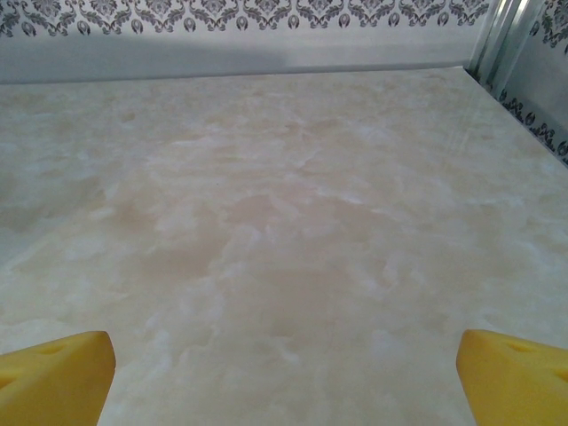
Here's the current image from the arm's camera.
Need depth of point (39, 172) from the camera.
0.27 metres
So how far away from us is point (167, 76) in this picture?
0.43 metres
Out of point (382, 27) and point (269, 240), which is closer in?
point (269, 240)
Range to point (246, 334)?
0.18 metres
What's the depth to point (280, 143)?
0.30 metres
